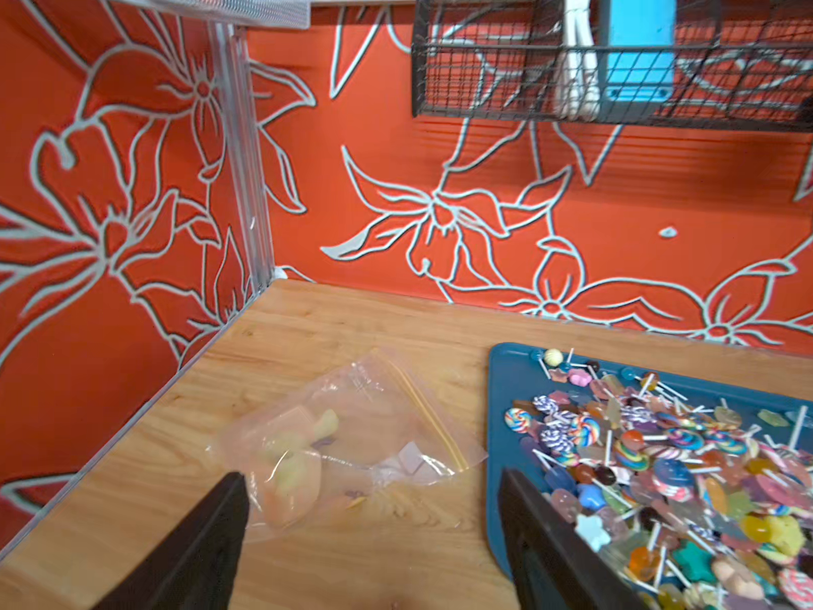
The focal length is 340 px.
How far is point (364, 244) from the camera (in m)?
0.580
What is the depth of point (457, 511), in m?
0.287
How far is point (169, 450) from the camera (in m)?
0.329
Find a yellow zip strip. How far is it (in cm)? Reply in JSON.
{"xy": [456, 452], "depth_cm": 31.2}
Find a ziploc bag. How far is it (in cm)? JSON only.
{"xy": [361, 433], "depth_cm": 33.9}
